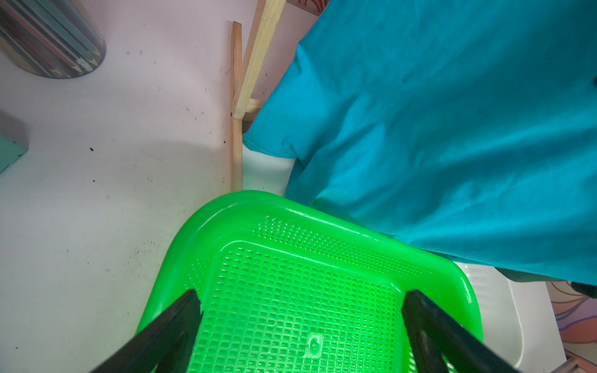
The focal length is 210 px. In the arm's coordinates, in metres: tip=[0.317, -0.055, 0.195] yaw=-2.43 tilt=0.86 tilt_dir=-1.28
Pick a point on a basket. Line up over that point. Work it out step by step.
Basket: at (245, 200)
Where the gripper would land: (235, 271)
Error right in the image ≈ -0.012 m (as if seen from straight overhead; perspective puts the point's pixel right of the landing spot)
Error up in the image ≈ 0.060 m
Image right, in the arm's axes = (cos(yaw), sin(yaw)) = (cos(-2.43), sin(-2.43)) = (-0.757, -0.653)
Image up, in the arm's axes = (-sin(yaw), cos(yaw)) = (0.653, -0.757)
Move = error right × image right + error up × image up = -0.012 × (-0.757, -0.653) + 0.060 × (0.653, -0.757) = (0.048, -0.038) m
Target = tip + move = (0.317, -0.055) + (0.048, -0.038) = (0.365, -0.093) m
Distance to move = √(0.048² + (-0.038)²) = 0.061 m
Lined up before moving (within 0.02 m)? 0.061 ≥ 0.02, so no
